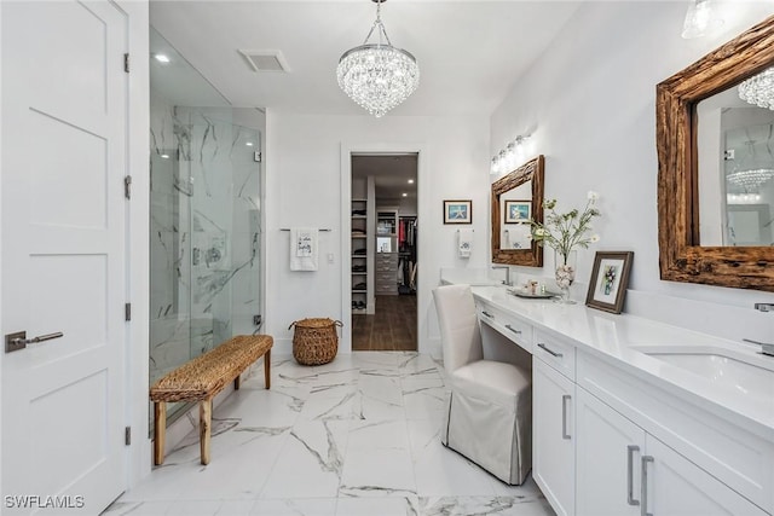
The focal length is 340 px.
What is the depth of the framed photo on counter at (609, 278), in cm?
181.1
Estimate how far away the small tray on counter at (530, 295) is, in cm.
239.2
